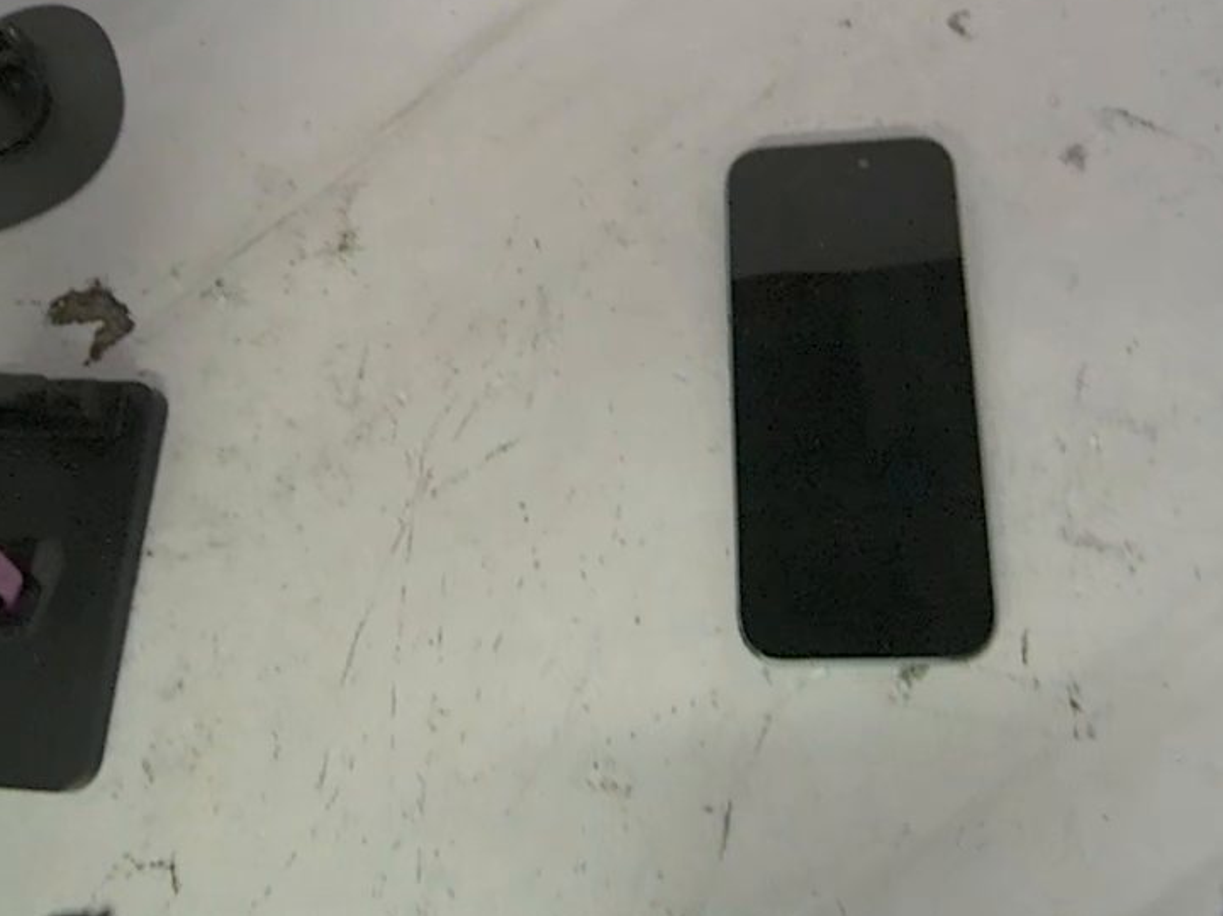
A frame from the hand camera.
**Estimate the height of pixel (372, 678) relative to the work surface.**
It's 0.0cm up.

